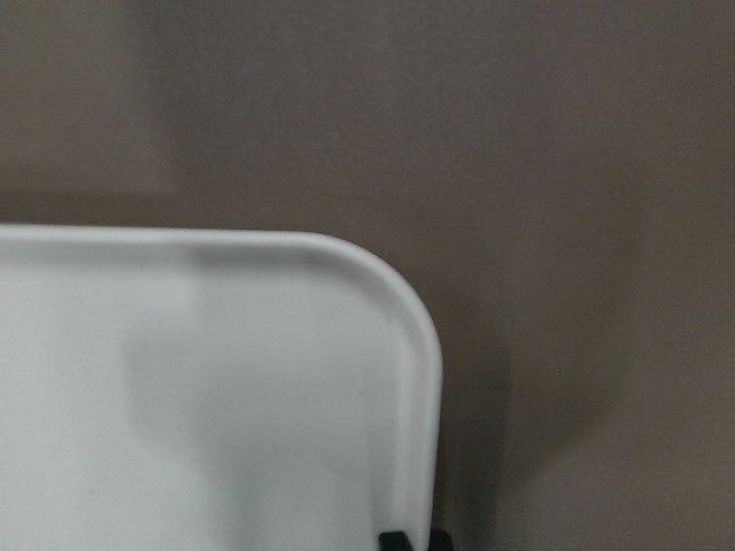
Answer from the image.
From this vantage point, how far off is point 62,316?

13.8 cm.

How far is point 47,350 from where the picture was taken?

14.0 cm.

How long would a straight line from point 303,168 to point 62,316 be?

7.4 cm.

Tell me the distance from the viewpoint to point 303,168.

12.8 cm.

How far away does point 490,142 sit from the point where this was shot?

12.6 cm.

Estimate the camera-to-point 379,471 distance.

14.6 cm.

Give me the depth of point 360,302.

13.6 cm.

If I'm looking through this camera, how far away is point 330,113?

12.5 cm.

